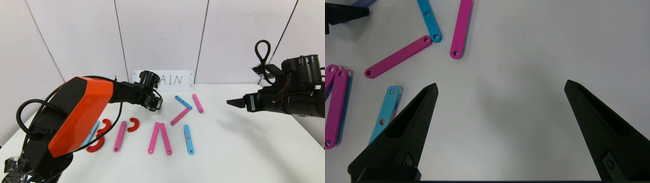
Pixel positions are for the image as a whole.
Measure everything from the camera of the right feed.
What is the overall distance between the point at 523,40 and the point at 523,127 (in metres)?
0.149

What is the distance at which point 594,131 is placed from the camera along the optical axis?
0.088 meters

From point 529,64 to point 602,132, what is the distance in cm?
20.9

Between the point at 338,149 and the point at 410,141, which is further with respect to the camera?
the point at 338,149

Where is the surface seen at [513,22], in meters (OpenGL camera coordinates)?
(0.045, 0.126, -0.295)

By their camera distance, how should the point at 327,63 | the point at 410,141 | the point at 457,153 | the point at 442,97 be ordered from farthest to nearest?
the point at 327,63 > the point at 442,97 > the point at 457,153 > the point at 410,141

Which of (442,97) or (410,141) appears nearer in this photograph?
(410,141)

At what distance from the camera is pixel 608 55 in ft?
0.904

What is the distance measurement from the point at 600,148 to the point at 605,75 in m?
0.235

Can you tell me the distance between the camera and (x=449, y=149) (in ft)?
0.835

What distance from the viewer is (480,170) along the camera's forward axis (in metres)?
0.246

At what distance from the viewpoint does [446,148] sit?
0.255 metres

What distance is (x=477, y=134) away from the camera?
25.7 cm

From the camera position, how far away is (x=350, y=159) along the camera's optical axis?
0.850 ft

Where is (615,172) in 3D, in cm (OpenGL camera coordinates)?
(5.6, -3.5, -7.2)

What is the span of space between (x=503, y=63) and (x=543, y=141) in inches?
5.53

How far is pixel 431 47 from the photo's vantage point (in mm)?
292
